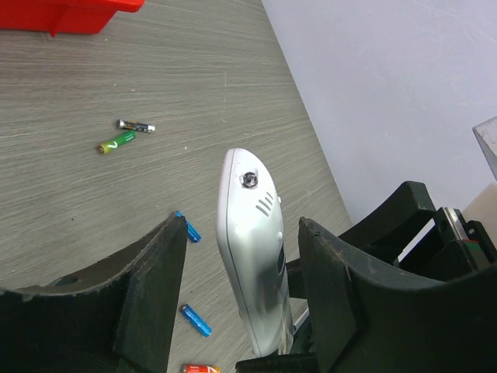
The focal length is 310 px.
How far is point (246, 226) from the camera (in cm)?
10.1
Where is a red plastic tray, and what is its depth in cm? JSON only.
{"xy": [52, 15], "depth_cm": 27.2}
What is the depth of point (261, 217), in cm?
10.4
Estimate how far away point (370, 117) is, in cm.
63.2
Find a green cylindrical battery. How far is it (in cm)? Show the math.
Position in the image: (123, 139)
Opposite edges: (98, 151), (134, 133)
Apparent span = sqrt((134 - 98)^2 + (151 - 133)^2) = 40 px
True span: about 4.3 cm
Depth = focal length * true span / apparent span = 310 * 4.3 / 40 = 33.3 cm
